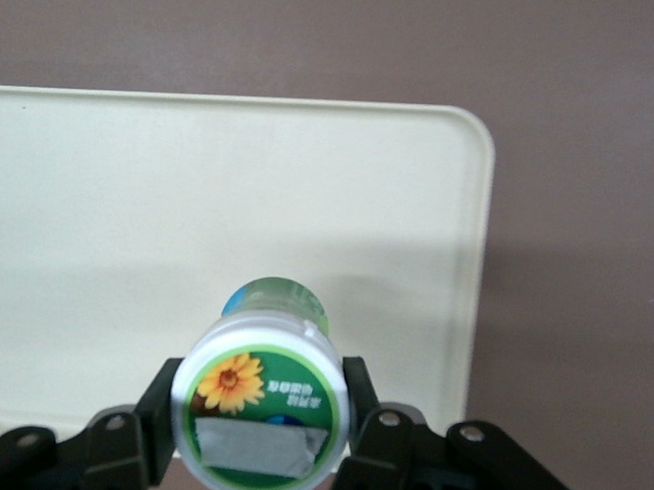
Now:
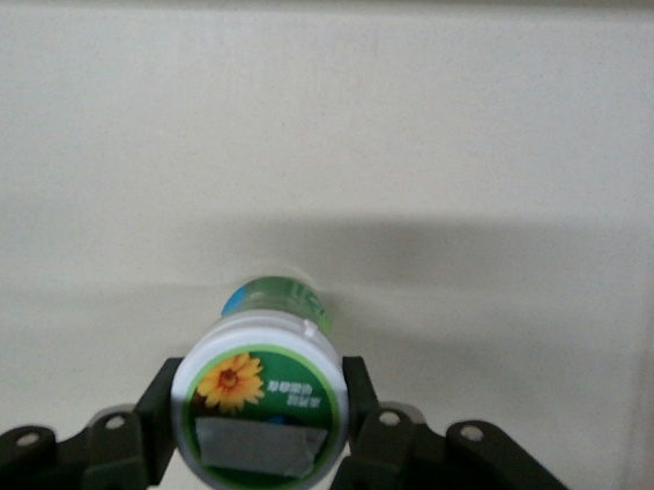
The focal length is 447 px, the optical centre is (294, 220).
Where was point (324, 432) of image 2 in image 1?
moved
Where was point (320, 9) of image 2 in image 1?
[238, 108]
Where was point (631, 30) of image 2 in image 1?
[431, 123]
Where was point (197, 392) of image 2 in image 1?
moved
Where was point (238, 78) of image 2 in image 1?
[188, 149]
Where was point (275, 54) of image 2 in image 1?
[210, 135]
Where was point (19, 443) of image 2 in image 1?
on the gripper
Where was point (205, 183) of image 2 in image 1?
[167, 214]
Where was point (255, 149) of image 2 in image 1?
[199, 194]
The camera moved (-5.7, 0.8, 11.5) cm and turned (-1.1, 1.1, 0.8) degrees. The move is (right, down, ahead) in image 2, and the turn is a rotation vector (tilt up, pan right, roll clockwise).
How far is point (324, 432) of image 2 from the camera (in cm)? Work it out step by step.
Same point in image 1: it moved, so can't triangulate
Depth by eye: about 12.4 cm
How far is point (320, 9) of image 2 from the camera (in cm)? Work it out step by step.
Same point in image 1: (238, 108)
Lens distortion: small
With the camera's turn undone = (238, 108) rotated by (1.1, -1.1, -0.8) degrees = (227, 99)
Parallax in x = 227 - 320 = -93 px
Pixels from centre = 227 - 294 = -67 px
Depth = (focal length * move right - pixels from centre * move ahead) / parallax = (447 * (-5.7) - (-67) * 11.5) / (-93) = (-2547.9 - (-770.5)) / (-93) = -1777.4 / (-93) = 19.1 cm
